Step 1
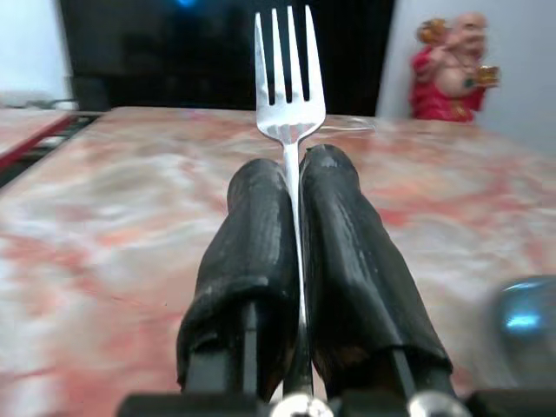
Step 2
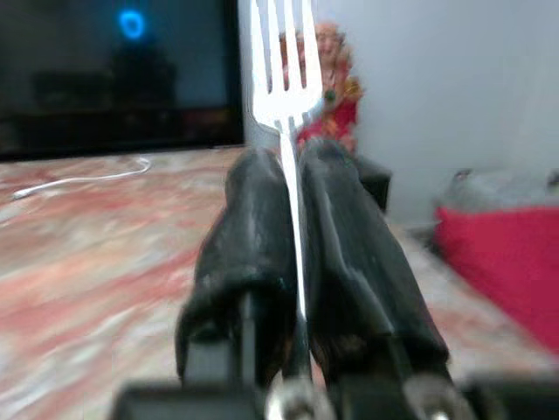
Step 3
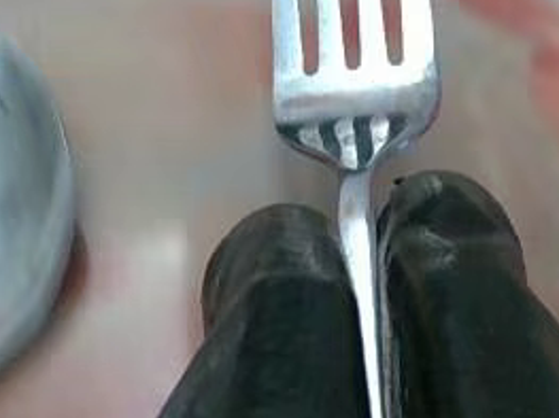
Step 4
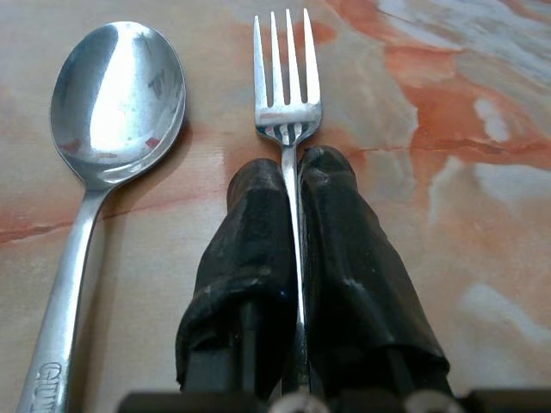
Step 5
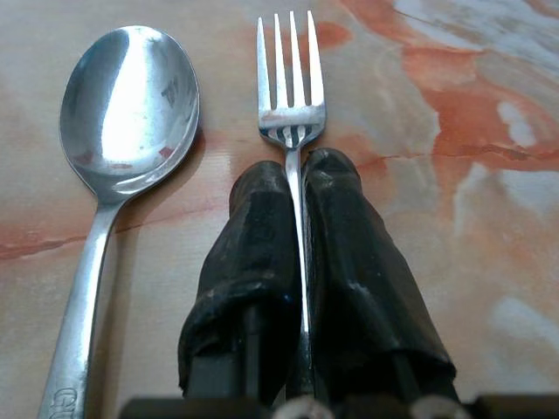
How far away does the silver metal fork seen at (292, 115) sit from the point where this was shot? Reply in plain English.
The depth is 12.9 cm.
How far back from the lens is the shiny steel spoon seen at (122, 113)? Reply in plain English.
10.3 cm or so.
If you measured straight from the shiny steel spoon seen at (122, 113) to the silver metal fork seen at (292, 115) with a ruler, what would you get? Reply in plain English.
They're about 5.7 cm apart.
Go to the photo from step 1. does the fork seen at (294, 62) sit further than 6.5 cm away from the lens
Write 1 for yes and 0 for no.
1
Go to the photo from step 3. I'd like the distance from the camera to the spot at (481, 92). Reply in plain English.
It's about 16.1 cm away.
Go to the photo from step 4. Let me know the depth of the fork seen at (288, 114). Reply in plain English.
Roughly 12.9 cm from the viewpoint.
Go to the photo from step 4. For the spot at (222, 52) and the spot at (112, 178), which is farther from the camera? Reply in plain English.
The spot at (222, 52) is deeper.
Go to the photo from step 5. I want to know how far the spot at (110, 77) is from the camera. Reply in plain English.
10.4 cm.
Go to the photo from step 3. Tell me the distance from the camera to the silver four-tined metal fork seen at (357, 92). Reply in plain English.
It's roughly 12.9 cm from the lens.
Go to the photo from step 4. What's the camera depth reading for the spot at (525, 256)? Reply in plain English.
Depth: 10.3 cm.
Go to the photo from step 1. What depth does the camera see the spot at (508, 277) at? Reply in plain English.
Its depth is about 30.6 cm.
